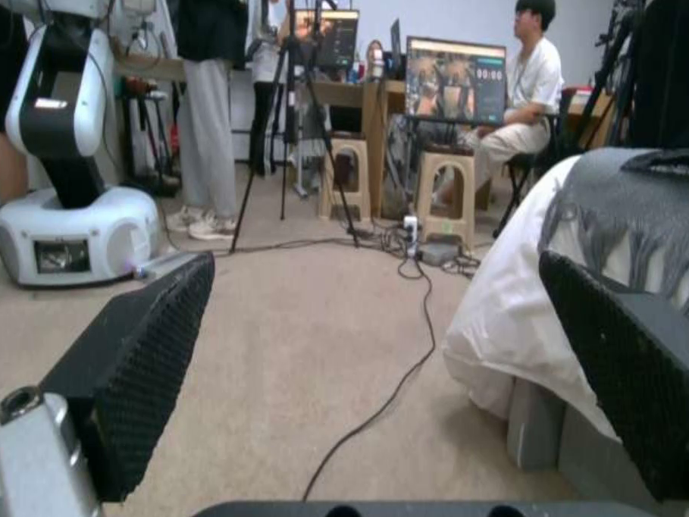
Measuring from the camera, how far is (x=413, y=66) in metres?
1.967

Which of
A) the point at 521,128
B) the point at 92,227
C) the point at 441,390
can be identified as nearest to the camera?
the point at 441,390

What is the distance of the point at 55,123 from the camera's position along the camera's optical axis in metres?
1.265

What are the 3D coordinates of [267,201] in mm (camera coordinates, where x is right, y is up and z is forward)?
(-543, 303, 2608)

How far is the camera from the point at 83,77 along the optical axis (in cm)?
134.6

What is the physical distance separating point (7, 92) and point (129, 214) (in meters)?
0.604

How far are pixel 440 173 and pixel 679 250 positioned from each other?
5.508 feet

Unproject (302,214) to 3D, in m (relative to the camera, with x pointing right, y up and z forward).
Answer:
(-0.274, 0.221, 2.454)

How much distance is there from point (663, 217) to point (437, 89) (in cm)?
163.7

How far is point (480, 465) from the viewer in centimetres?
84.0

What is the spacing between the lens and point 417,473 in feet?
2.619

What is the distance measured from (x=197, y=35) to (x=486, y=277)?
1.522 m

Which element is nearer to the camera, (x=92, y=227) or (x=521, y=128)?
(x=92, y=227)

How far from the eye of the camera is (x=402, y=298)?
1.523 meters

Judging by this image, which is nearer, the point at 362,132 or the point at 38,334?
the point at 38,334

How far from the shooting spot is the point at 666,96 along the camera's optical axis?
0.883m

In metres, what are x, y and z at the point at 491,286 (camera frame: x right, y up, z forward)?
(0.315, -0.045, 0.788)

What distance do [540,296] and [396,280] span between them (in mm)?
1011

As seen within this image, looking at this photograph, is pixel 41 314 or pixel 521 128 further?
pixel 521 128

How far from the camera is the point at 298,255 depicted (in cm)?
182.4

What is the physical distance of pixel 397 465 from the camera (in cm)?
81.1

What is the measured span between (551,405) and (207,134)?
1.645 m

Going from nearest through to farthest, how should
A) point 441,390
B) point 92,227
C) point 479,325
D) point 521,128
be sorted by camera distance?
1. point 479,325
2. point 441,390
3. point 92,227
4. point 521,128
